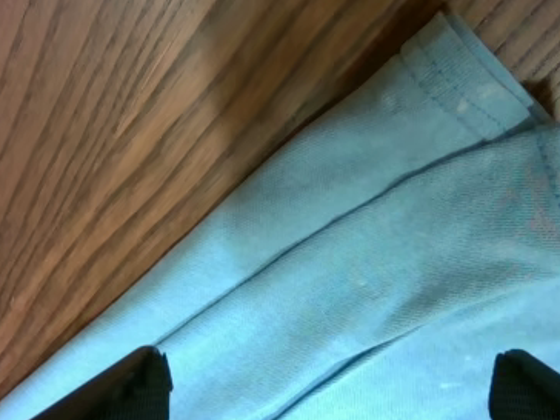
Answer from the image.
how much further does the gripper need to advance to be level with the cloth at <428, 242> 3.2 in
Work out how far left or right the cloth is from the claw. 1.3 in to the right
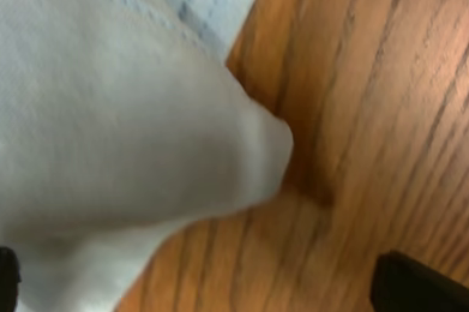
how much further does the gripper need to advance to be level with the cloth at <42, 125> 0.8 in
Work out how far left or right the cloth at <42, 125> is from the claw. 1.5 in to the left
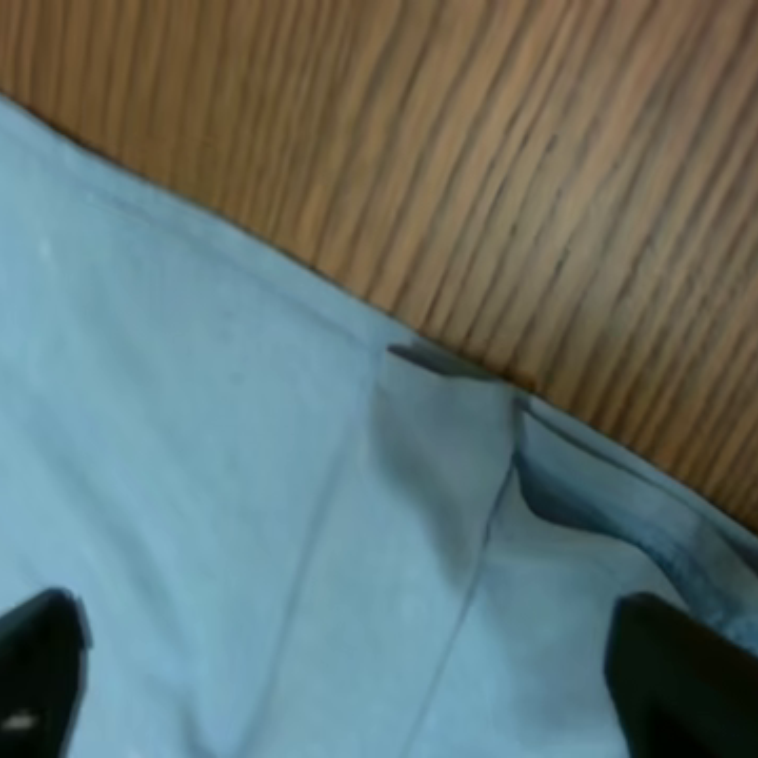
how much further does the gripper need to advance to be level with the cloth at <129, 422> 4.8 in
Work out how far left or right the cloth is from the claw. 2.8 in to the left
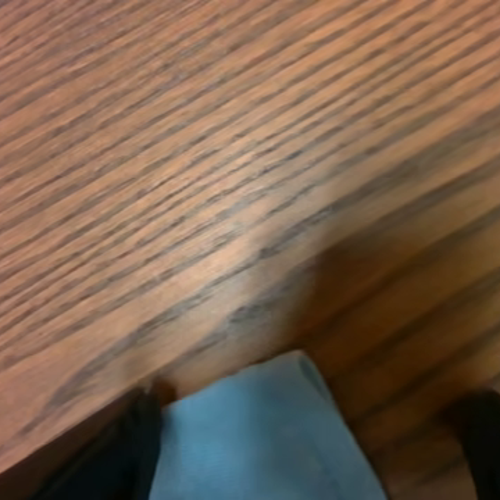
Work out how far left or right the blue cloth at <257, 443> is from the claw. 0.5 in to the left
